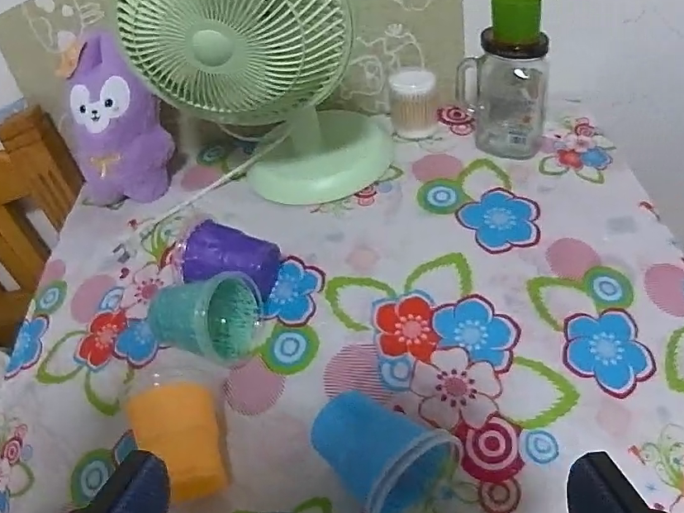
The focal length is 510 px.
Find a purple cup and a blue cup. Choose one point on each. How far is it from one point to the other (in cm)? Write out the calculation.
Purple cup: at (231, 250), depth ≈ 42.2 cm
Blue cup: at (384, 461), depth ≈ 28.0 cm
Offset across the image ≈ 18.6 cm
Depth offset = 42.2 - 28.0 = 14.2 cm
Straight-line distance = √(offset across the image² + depth offset²) = √(18.6² + 14.2²) = 23.4 cm
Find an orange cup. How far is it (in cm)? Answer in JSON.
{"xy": [179, 439], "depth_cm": 31.9}
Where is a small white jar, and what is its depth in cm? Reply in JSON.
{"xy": [413, 100], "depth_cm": 53.9}
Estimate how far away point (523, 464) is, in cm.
33.2
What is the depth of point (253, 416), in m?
0.384
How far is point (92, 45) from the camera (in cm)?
48.1
